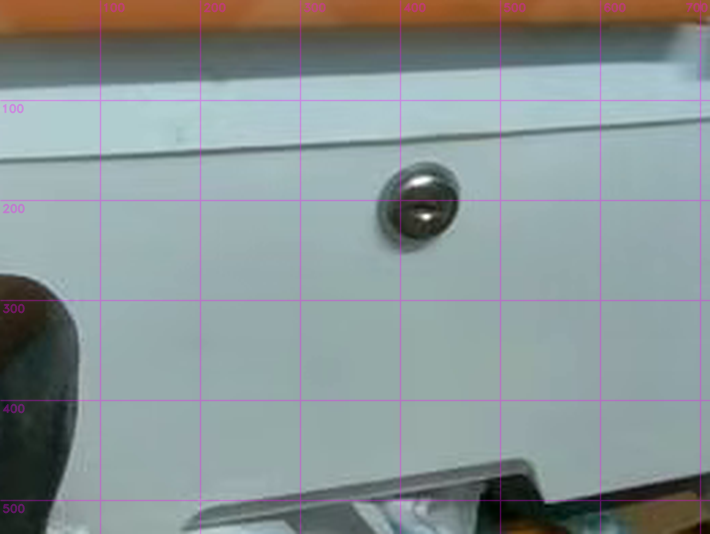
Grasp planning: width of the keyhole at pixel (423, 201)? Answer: 2.3 cm
